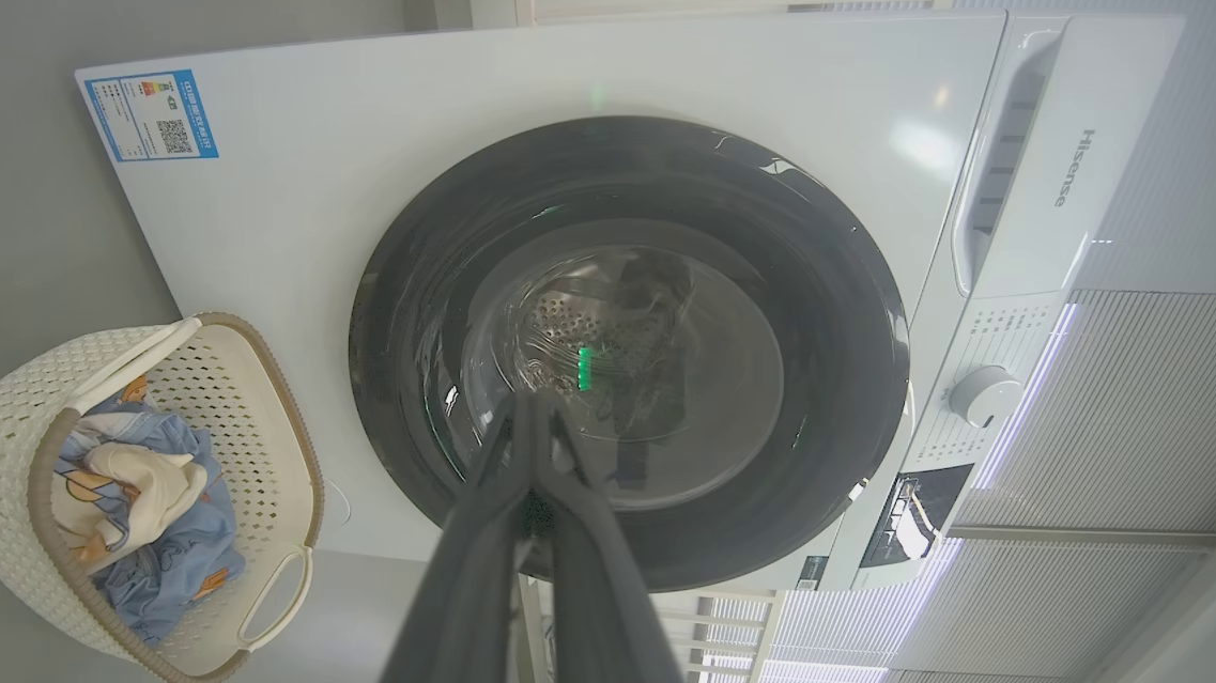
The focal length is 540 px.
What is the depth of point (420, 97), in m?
0.385
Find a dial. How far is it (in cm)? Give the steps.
Position in the image: (980, 396)
Edge pixels: (965, 419), (1007, 371)
Span in the image = sqrt((1007 - 965)**2 + (419 - 371)**2) = 64 px
True span ~ 5.1 cm
Distance = focal length * true span / span in the image = 540 * 5.1 / 64 = 43.0 cm
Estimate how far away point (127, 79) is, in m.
0.411
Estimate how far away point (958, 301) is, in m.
0.406
